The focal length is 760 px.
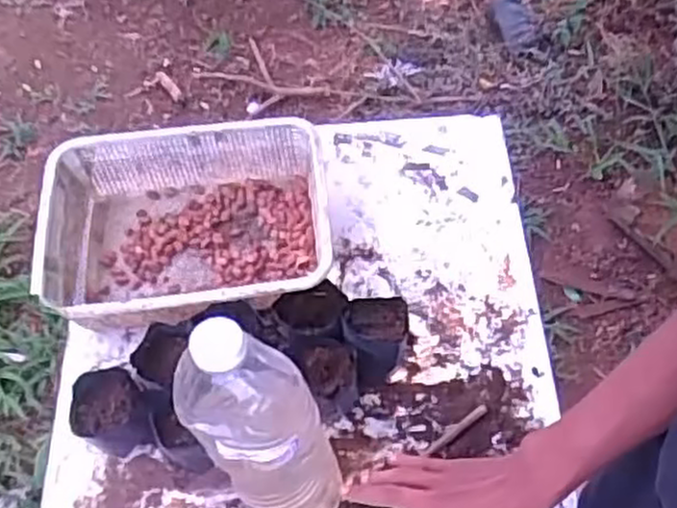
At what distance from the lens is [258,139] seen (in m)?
0.885

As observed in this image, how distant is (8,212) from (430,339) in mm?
1409

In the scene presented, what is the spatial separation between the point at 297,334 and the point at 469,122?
385 millimetres

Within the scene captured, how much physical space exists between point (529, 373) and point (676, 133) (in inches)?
42.51

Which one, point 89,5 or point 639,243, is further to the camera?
point 89,5

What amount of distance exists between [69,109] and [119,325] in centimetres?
146.7

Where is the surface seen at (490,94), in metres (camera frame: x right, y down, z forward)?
(0.378, -0.392, 1.853)

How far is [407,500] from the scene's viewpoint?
624 mm

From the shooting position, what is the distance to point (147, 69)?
2.156 meters

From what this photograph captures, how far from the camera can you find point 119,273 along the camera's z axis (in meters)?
0.863

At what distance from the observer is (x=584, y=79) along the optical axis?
1772 mm

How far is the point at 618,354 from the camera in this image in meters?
1.476

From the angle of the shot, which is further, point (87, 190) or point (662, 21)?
point (662, 21)

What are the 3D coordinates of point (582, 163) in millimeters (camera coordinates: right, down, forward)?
(557, -208, 1682)

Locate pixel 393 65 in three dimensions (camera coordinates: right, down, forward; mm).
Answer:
(147, -484, 1973)

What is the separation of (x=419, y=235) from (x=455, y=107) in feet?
3.542

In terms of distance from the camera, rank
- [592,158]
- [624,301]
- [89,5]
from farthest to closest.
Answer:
[89,5], [592,158], [624,301]

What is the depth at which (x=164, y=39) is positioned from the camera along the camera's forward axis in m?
2.172

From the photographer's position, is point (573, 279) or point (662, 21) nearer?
point (573, 279)

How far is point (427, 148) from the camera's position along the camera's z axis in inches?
36.96

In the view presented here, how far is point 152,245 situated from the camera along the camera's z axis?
34.54 inches

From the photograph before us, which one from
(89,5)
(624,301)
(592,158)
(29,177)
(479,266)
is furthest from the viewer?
(89,5)

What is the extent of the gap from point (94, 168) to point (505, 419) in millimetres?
531
